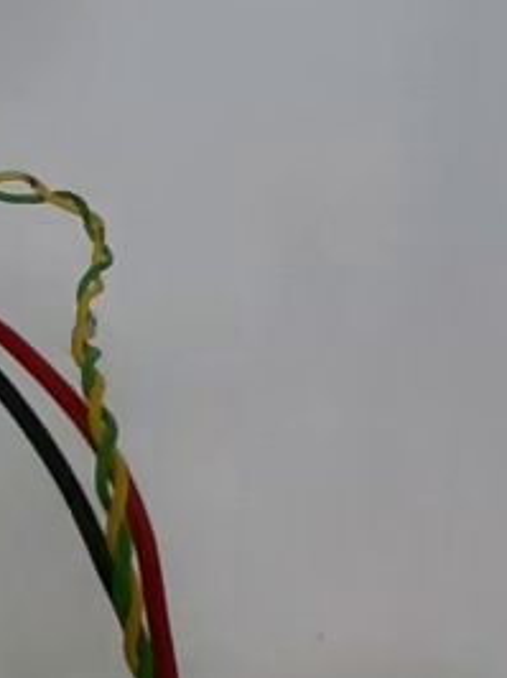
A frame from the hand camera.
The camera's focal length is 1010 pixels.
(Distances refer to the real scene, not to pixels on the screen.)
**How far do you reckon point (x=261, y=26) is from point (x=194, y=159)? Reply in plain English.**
The Euclidean distance from point (x=261, y=26) to point (x=194, y=159) measures 23 millimetres.

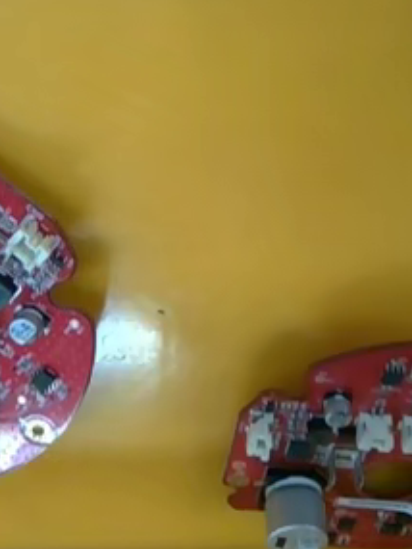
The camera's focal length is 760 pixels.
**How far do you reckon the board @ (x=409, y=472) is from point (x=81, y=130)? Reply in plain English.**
The Euclidean distance from the board @ (x=409, y=472) to point (x=81, y=130) measures 127 millimetres.

